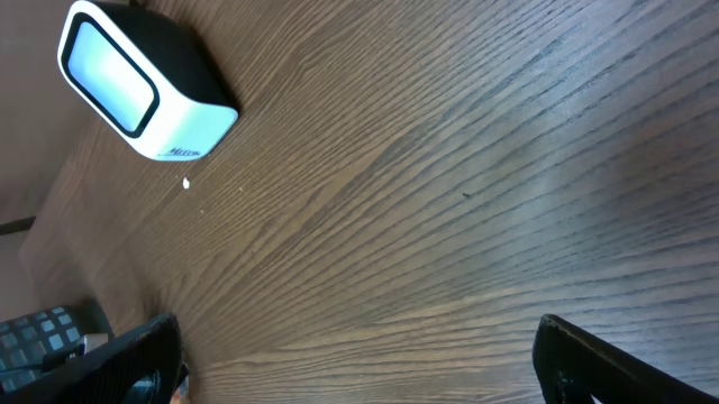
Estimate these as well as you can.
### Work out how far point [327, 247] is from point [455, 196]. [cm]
~12.3 centimeters

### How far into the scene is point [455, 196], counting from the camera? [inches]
Looks like 9.5 inches.

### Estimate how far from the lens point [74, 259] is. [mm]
It's about 658 millimeters away.

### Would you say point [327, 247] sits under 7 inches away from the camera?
no

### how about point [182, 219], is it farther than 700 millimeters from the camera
no

